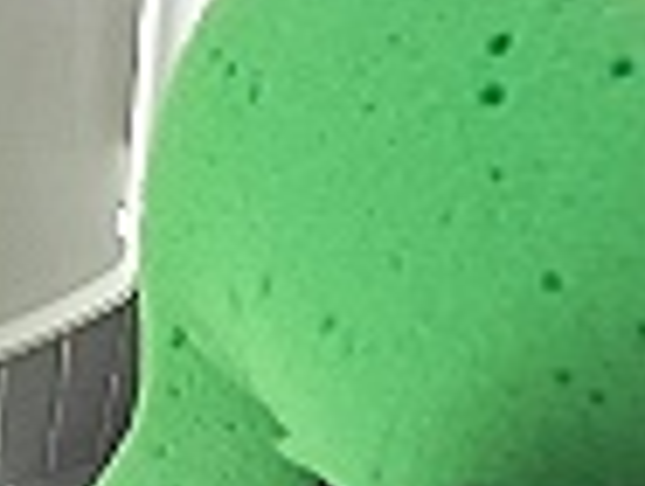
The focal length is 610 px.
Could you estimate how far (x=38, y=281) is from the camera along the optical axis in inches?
13.89

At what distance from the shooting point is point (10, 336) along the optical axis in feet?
1.14

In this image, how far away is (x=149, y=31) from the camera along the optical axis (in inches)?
12.64

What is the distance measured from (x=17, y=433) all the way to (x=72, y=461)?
13.2 centimetres

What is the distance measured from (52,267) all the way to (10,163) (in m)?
0.07

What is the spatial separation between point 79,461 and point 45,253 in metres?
0.69

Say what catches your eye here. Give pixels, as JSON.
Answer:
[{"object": "sponge", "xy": [482, 232]}]

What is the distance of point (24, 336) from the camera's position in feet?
1.15

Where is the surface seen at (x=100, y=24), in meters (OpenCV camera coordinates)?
(-0.122, -0.120, 0.318)

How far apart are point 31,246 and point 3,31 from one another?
0.12 meters

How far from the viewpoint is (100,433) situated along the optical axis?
36.35 inches

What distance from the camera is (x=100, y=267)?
372mm

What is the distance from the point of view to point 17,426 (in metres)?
0.80

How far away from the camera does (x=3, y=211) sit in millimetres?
327

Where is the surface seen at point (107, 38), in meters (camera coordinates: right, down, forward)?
(-0.119, -0.113, 0.323)
